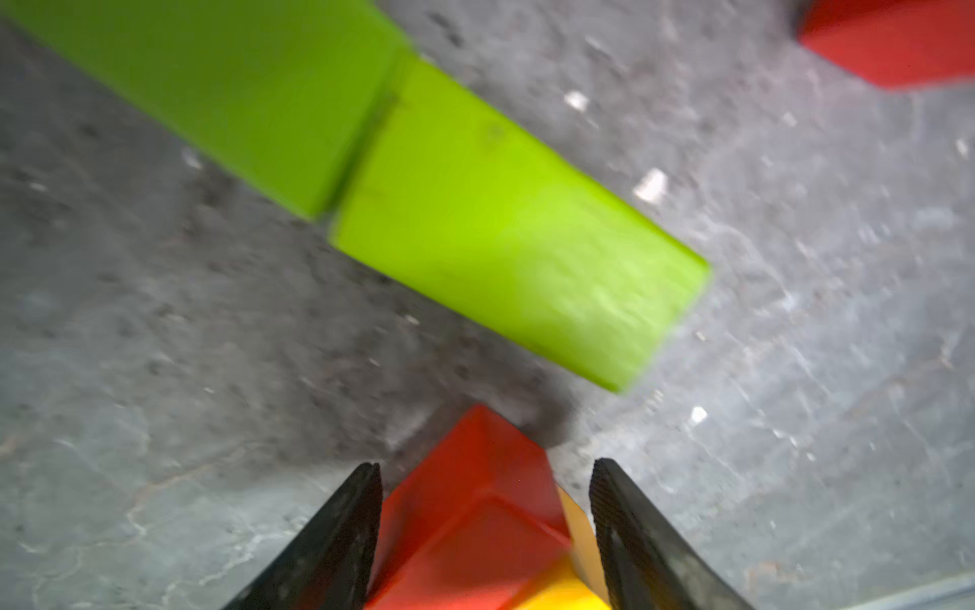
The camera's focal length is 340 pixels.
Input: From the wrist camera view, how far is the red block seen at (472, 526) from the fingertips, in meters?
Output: 0.020 m.
